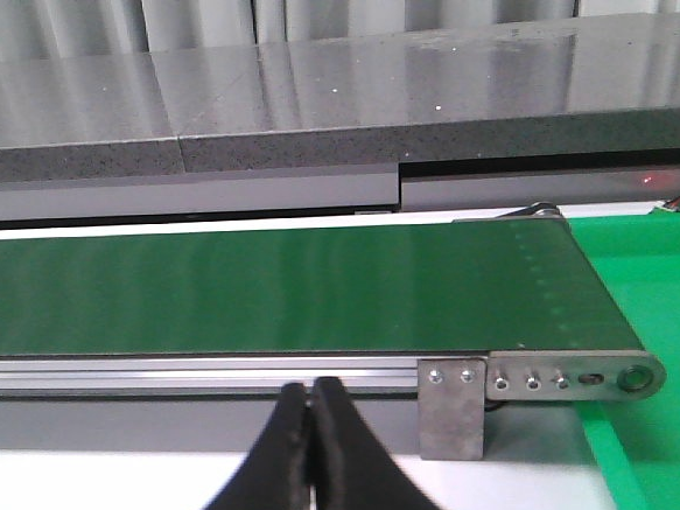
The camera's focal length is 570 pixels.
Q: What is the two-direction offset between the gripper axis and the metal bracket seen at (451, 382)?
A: Right: 70 millimeters, down: 83 millimeters.
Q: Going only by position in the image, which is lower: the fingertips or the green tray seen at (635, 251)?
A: The fingertips.
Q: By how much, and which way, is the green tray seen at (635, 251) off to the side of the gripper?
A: Right: 262 millimeters.
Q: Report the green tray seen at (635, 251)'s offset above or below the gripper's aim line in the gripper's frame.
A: Down: 79 millimeters.
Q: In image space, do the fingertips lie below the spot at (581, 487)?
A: Nope.
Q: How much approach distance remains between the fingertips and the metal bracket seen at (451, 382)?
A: 149 millimeters.
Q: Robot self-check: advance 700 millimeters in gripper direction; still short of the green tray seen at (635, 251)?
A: Nope.
